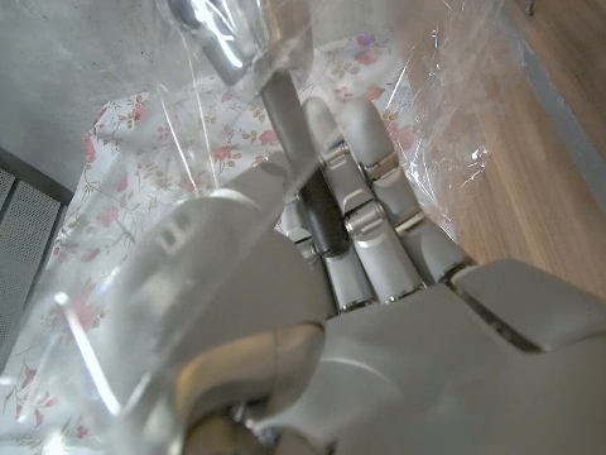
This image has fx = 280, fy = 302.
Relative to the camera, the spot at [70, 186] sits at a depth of 1462 millimeters.
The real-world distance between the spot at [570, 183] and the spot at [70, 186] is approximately 1854 millimeters.
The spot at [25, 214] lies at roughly 1268 millimeters from the camera.
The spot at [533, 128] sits 247 millimeters from the camera.
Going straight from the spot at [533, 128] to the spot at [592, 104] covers 62 millimeters.
